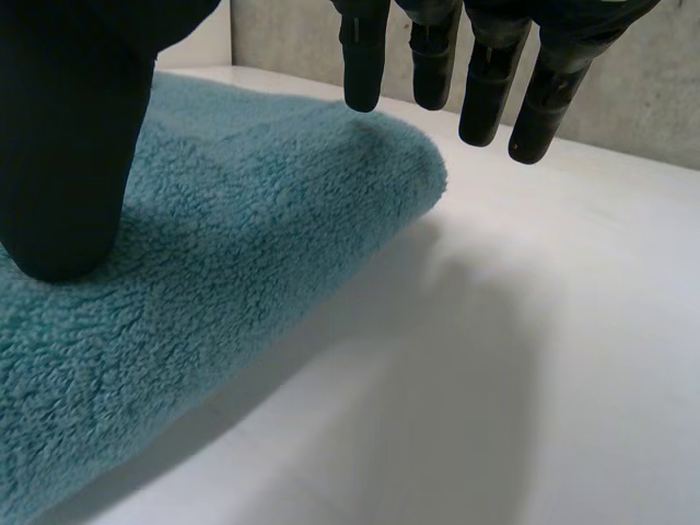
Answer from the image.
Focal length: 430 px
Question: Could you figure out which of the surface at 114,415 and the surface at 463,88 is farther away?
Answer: The surface at 463,88

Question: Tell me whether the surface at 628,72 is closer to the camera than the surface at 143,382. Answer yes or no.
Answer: No

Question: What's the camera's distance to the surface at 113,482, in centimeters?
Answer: Roughly 13.4 cm

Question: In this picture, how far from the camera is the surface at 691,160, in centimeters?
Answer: Roughly 46.7 cm

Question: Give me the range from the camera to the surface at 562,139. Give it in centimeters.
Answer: Roughly 53.4 cm

